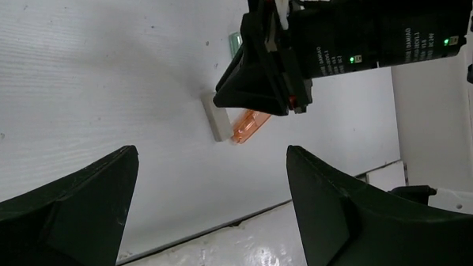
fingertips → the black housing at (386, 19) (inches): 6.0
